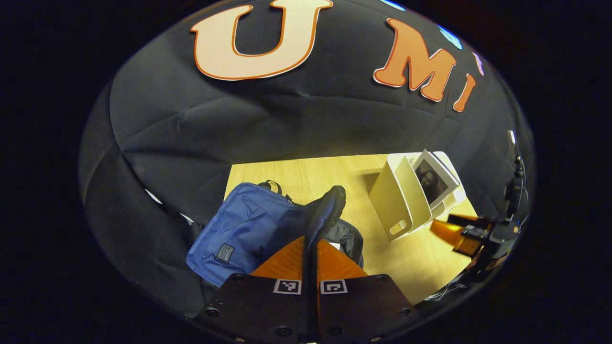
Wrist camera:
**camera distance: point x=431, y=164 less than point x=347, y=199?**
Yes.

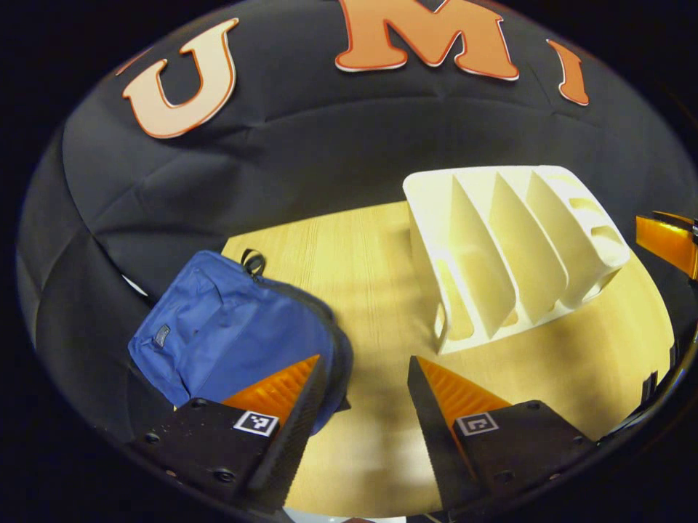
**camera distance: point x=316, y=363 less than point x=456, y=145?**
Yes.

